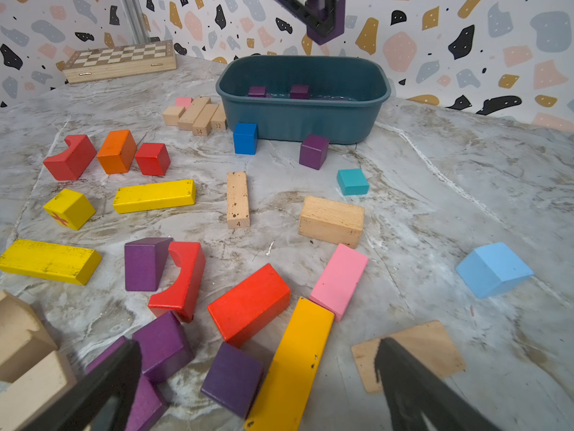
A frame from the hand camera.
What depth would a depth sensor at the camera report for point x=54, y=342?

173 mm

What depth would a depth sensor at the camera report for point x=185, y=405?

163 mm

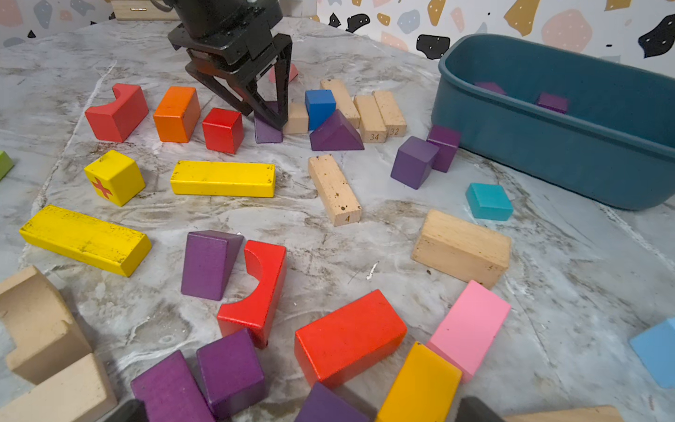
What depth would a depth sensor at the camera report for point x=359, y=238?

262 mm

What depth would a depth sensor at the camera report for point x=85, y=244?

205 mm

